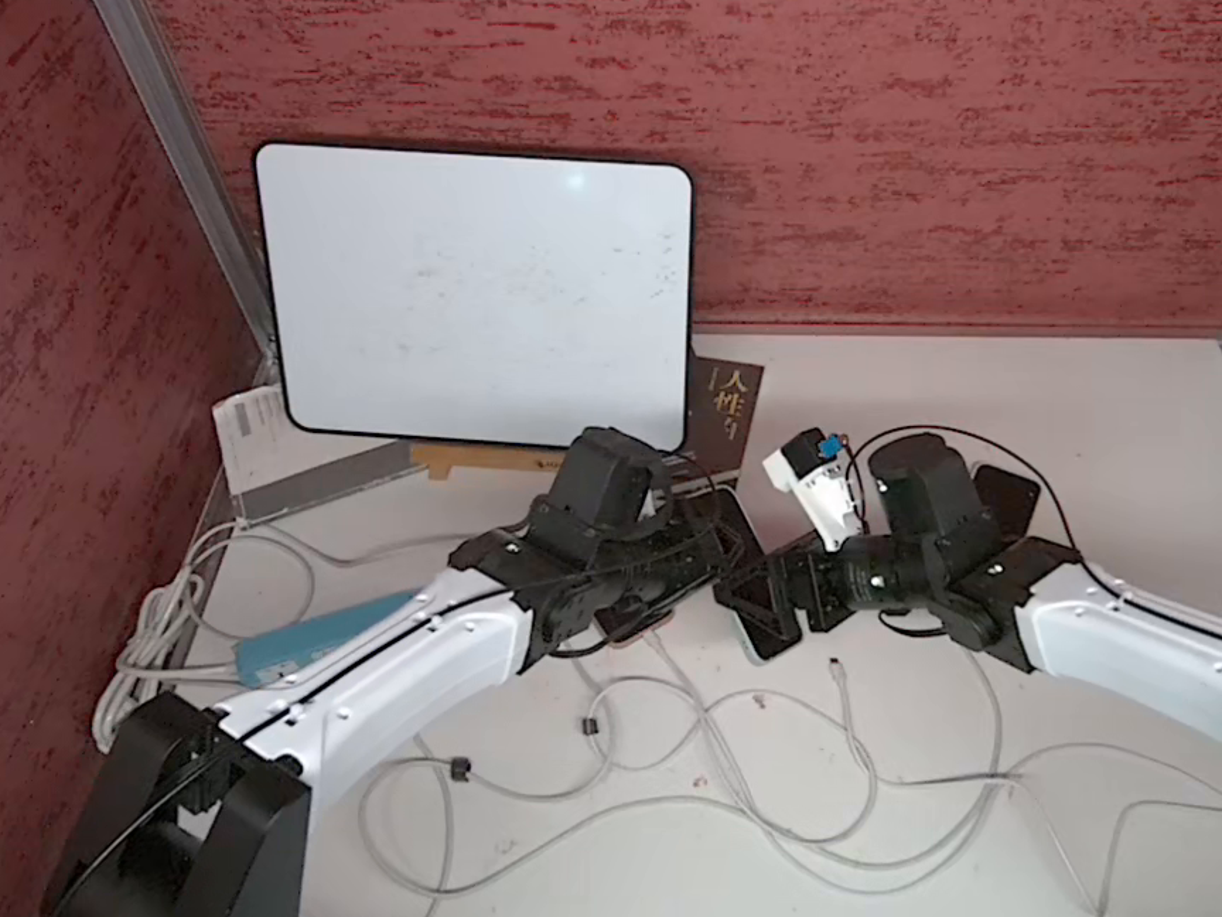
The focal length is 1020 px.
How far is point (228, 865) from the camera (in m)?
0.43
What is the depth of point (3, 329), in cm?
80.5
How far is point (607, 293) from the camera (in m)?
0.99
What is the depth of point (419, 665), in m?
0.54
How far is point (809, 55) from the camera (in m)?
0.99
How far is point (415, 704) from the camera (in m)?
0.53
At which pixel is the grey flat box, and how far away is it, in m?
(277, 473), 1.086 m
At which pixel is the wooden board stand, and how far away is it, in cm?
(440, 460), 108.8 cm
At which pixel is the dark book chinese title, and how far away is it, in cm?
(724, 391), 116.0 cm
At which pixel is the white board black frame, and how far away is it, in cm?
(417, 293), 100.7 cm
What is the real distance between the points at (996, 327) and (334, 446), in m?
0.79
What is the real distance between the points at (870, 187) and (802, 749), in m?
0.59
